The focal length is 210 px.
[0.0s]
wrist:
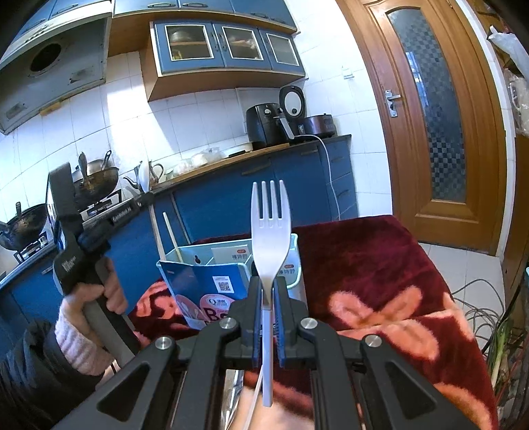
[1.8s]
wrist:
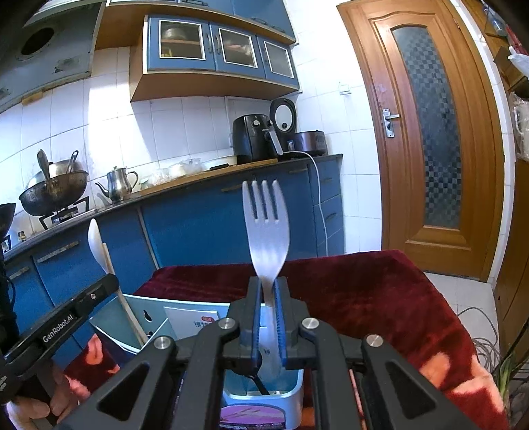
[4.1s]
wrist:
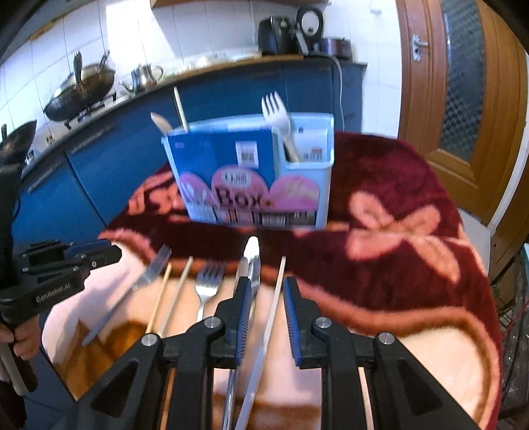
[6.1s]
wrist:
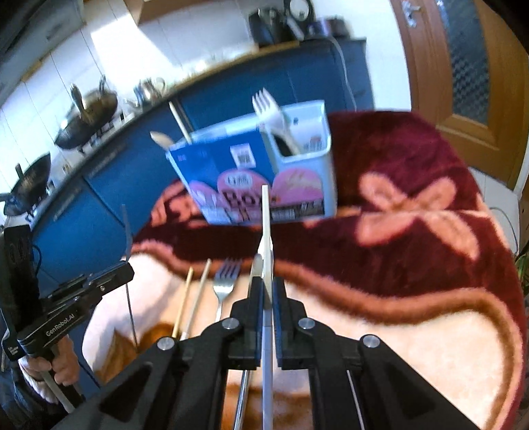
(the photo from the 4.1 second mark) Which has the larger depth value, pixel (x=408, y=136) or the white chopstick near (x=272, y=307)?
pixel (x=408, y=136)

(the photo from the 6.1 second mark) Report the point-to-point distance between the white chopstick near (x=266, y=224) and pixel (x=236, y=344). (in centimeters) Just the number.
9.2

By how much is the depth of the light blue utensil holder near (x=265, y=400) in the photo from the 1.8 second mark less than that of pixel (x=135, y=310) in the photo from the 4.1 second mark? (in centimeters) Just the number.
7.9

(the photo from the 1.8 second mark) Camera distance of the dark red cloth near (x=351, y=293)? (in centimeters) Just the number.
28.7

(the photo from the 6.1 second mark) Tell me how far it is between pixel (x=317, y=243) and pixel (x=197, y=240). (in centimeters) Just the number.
15.9

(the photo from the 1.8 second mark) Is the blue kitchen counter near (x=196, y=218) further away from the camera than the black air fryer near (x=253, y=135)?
No

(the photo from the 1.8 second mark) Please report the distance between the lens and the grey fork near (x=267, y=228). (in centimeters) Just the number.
12.8

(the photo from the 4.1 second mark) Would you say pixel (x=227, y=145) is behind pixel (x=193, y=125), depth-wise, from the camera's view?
No

